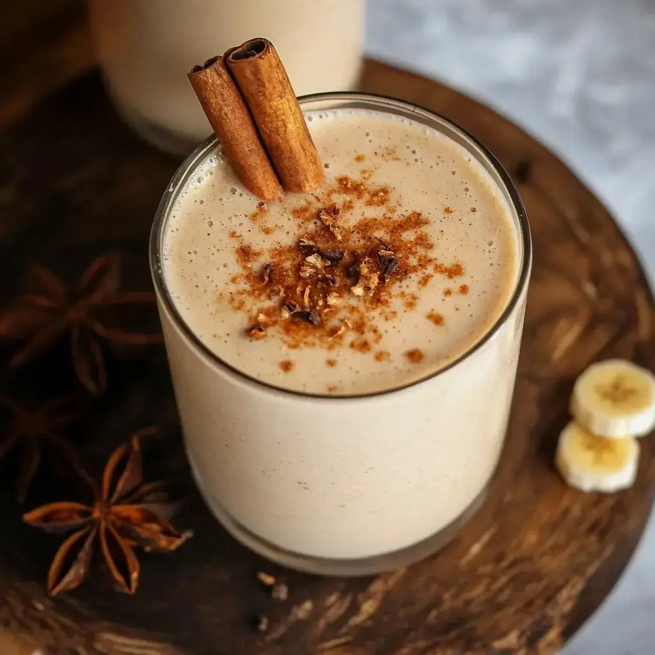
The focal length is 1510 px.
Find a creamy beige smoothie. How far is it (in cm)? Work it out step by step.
Position in the image: (346, 337)
Edge pixels: (309, 567), (378, 111)
Size in the image = √((378 − 309)² + (567 − 111)²) = 461 px
True size ≈ 9.8 cm
Distance = focal length × true size / size in the image = 1510 × 9.8 / 461 = 32.1 cm
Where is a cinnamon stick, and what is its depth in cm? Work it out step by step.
Position in the image: (276, 113)
Edge pixels: (245, 41), (309, 190)
Size in the image = √((309 − 245)² + (190 − 41)²) = 162 px
True size ≈ 3.5 cm
Distance = focal length × true size / size in the image = 1510 × 3.5 / 162 = 32.6 cm
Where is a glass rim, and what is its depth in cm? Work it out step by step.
Position in the image: (382, 104)
Edge pixels: (154, 277), (523, 212)
Size in the image = √((523 − 154)² + (277 − 212)²) = 375 px
True size ≈ 7.9 cm
Distance = focal length × true size / size in the image = 1510 × 7.9 / 375 = 31.8 cm
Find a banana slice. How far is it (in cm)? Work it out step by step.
Position in the image: (596, 460)
Edge pixels: (556, 450), (636, 471)
Size in the image = √((636 − 556)² + (471 − 450)²) = 83 px
True size ≈ 2.1 cm
Distance = focal length × true size / size in the image = 1510 × 2.1 / 83 = 38.2 cm
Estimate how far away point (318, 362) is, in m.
0.30
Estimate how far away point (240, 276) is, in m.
0.32
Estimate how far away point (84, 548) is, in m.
0.36
